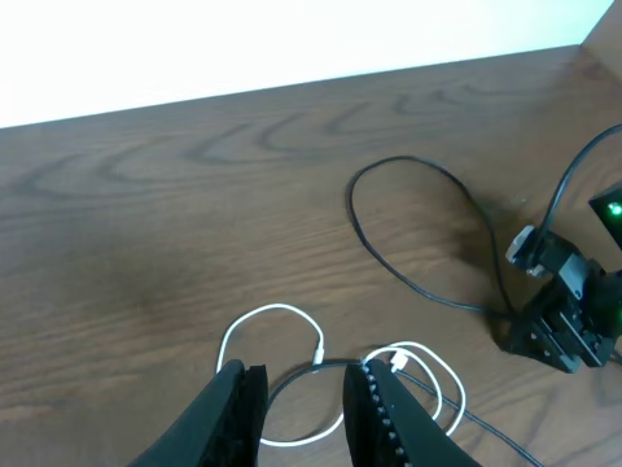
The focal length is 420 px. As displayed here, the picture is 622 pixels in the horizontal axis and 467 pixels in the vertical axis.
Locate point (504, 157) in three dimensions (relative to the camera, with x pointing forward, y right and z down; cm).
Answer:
(66.5, 30.5, -12.0)

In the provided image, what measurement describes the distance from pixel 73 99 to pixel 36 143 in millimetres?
70

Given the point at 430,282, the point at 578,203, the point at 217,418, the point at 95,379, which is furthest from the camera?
the point at 578,203

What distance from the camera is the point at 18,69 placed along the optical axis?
1.529ft

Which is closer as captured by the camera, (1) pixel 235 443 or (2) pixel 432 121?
(1) pixel 235 443

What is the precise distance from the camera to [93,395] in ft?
1.225

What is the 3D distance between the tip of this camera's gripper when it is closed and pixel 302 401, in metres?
0.337

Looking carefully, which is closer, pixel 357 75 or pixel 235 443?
pixel 235 443

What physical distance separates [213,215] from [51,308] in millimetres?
191

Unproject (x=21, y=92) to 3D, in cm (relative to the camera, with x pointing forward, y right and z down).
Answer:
(48.9, -34.2, -16.6)

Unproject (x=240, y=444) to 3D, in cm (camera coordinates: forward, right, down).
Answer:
(8.4, -1.4, 4.2)

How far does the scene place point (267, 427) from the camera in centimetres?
38.7

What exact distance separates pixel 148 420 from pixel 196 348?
0.247 feet

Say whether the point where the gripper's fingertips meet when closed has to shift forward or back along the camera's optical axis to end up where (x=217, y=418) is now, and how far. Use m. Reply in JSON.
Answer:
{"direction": "back", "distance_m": 0.029}

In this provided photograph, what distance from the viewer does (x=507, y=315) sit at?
507 millimetres

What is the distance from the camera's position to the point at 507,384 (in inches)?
18.07

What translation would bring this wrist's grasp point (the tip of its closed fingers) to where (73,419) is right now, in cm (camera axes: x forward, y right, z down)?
(26.4, -20.4, 12.7)

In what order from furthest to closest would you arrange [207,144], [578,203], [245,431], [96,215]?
1. [578,203]
2. [207,144]
3. [96,215]
4. [245,431]

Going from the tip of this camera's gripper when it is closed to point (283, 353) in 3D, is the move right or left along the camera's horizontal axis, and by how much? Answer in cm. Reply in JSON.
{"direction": "left", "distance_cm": 2.6}

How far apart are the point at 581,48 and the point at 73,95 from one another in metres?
1.004

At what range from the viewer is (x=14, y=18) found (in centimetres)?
42.5

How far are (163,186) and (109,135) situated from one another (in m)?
0.108

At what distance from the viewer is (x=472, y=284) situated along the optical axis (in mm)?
521

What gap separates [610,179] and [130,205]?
2.407 feet

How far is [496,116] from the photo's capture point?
2.368 feet

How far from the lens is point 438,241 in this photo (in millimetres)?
547
